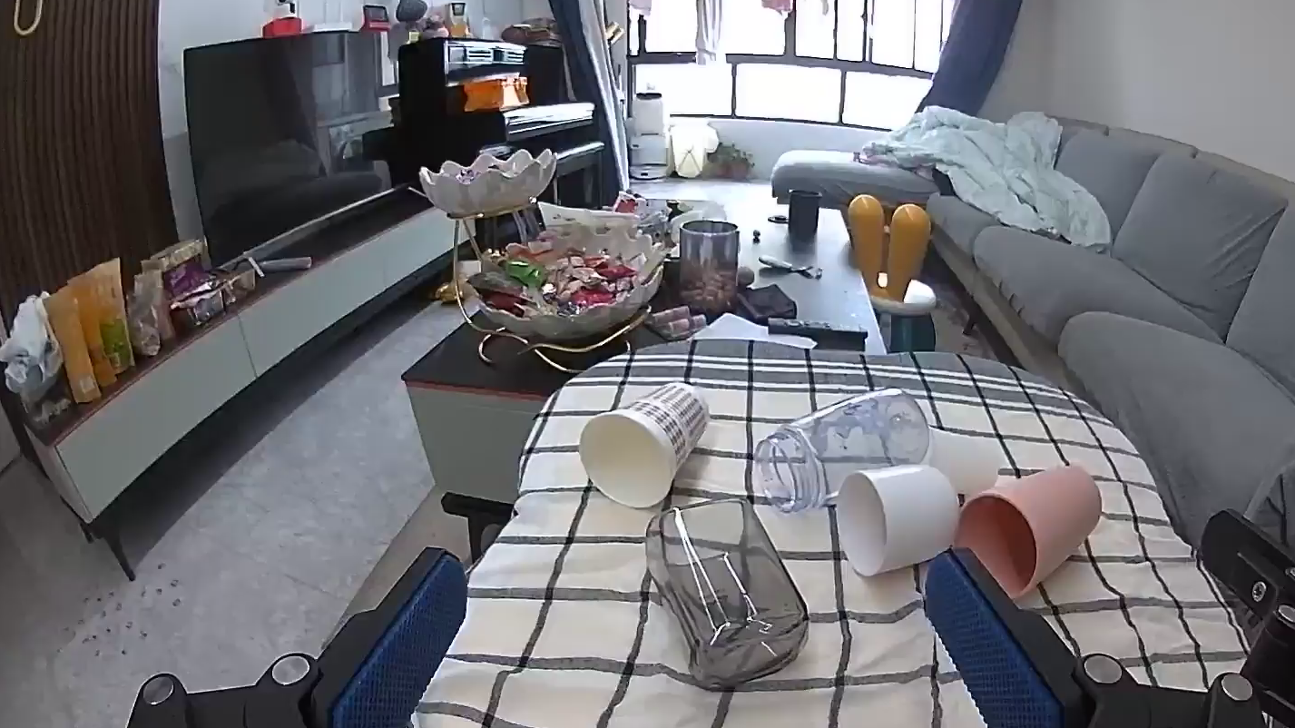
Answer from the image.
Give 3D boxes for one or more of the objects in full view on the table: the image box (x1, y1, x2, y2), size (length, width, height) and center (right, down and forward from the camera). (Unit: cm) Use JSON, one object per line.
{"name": "gray transparent cup", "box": [646, 500, 808, 690], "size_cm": [11.8, 6.6, 4.7], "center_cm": [3.9, 12.9, 30.1]}

